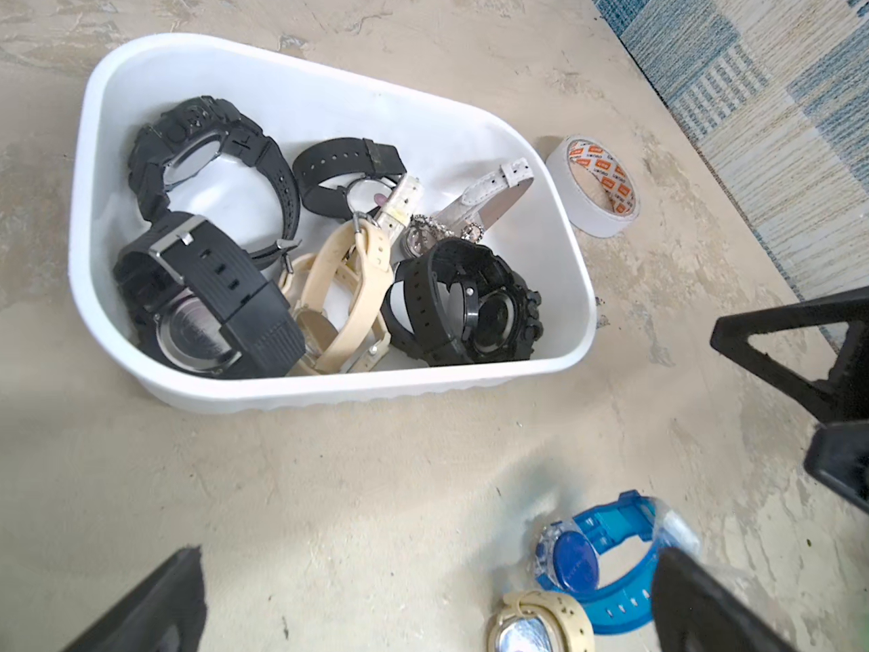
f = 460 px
(1) Trimming the image from the bottom edge upward, which of the white tape roll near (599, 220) or the blue watch stays visible longer?
Solution: the white tape roll
(2) If the camera turned toward the blue watch and badly overshot, from which edge of the view would the blue watch leave, left or right?
Solution: left
